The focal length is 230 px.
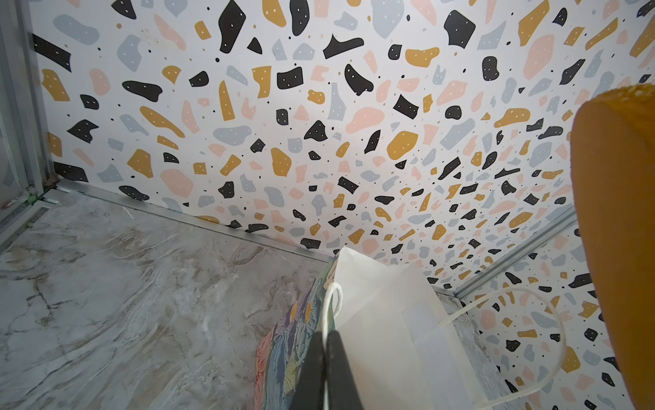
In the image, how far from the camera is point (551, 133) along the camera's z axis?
51.8cm

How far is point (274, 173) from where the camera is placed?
0.476m

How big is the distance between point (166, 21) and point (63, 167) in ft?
1.045

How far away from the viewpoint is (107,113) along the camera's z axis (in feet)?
1.189

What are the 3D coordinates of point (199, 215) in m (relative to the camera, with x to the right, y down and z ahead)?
(-0.282, 0.000, 0.516)

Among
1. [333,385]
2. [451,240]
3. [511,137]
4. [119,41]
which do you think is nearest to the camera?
[333,385]

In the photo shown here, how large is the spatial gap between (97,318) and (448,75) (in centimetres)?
64.7

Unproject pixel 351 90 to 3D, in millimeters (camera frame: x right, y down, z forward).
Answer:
(47, -203, 396)

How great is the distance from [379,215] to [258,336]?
383 mm

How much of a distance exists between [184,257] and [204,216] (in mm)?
119

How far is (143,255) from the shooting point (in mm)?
389

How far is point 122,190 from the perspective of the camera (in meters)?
0.450

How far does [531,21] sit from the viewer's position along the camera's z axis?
375 mm

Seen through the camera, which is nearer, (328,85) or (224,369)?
(224,369)

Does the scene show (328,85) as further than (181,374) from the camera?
Yes

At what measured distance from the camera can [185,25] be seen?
1.016 ft

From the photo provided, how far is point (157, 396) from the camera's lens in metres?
0.287

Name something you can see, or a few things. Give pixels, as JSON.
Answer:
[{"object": "thin cord handle", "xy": [324, 315]}]
